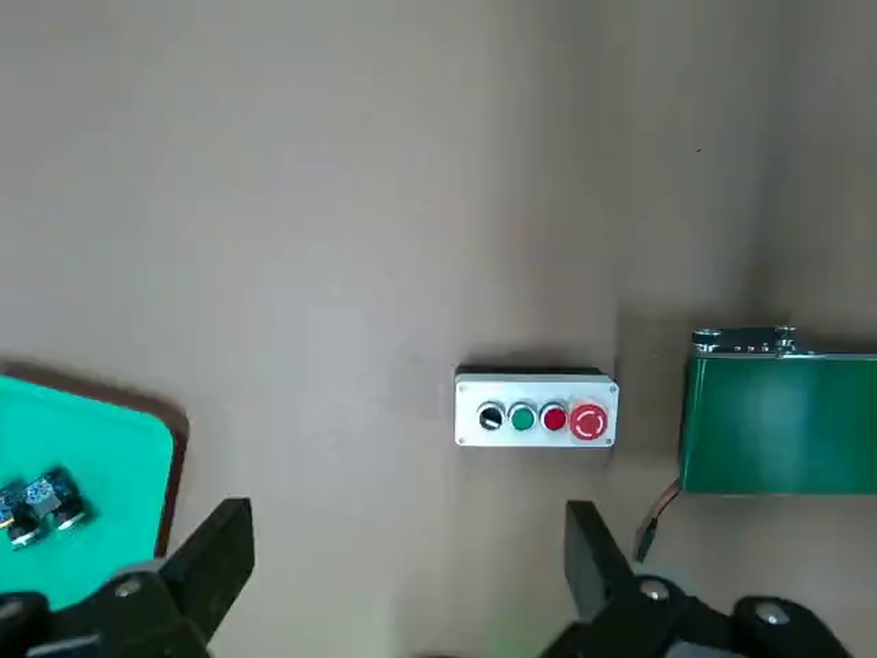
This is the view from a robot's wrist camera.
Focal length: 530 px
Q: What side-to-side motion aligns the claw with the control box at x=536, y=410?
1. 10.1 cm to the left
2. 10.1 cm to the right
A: 2
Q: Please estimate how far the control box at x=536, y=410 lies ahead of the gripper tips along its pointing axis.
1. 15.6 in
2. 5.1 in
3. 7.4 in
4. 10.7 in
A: 1
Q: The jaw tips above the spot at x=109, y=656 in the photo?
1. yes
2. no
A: 1
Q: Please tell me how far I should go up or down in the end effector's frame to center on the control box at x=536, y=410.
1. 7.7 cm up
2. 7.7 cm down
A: 2
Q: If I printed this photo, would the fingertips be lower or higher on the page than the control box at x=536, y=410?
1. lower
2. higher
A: 1
